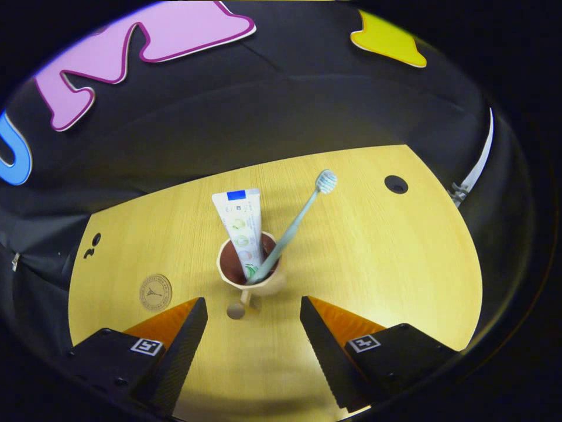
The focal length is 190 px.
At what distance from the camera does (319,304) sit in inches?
4.84

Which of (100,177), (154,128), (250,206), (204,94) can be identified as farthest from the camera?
(100,177)

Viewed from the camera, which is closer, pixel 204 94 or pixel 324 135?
pixel 204 94

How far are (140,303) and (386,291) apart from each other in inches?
17.88

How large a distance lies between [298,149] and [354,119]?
15.2 centimetres

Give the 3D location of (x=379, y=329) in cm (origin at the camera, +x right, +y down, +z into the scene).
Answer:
(6.3, 7.7, 7.9)

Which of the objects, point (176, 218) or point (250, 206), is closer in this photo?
point (250, 206)

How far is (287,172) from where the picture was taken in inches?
16.49

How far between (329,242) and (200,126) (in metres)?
0.320

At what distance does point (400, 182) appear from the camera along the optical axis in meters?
0.354

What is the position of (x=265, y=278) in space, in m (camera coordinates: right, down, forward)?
(-0.016, 0.087, 0.204)

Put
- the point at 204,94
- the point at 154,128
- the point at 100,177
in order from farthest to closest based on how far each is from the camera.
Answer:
the point at 100,177
the point at 154,128
the point at 204,94

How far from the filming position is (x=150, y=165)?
33.8cm

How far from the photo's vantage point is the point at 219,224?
356 millimetres

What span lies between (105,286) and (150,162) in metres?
0.384

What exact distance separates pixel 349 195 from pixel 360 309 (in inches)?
9.17

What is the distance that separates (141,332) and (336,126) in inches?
17.58

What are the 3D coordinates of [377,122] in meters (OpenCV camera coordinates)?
(0.227, -0.221, 0.341)

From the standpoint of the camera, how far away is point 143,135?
9.91 inches

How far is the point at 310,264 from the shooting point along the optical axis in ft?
0.932

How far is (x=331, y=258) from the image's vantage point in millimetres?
284

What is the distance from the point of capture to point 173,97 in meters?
0.205

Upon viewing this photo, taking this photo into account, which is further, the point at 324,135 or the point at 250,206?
the point at 324,135
